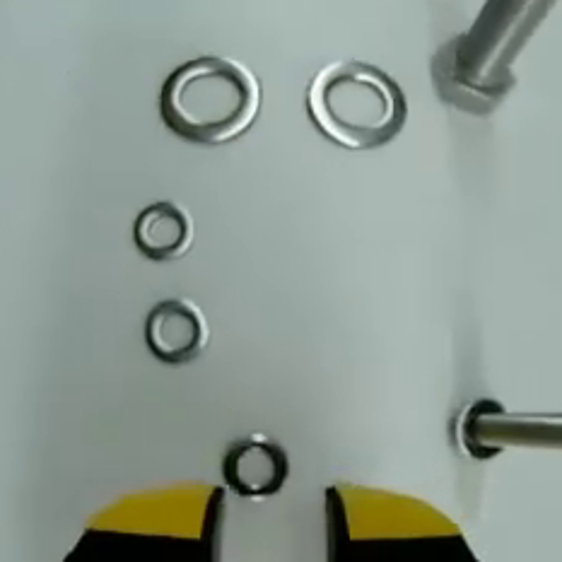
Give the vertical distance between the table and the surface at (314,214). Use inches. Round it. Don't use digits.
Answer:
Zero inches.
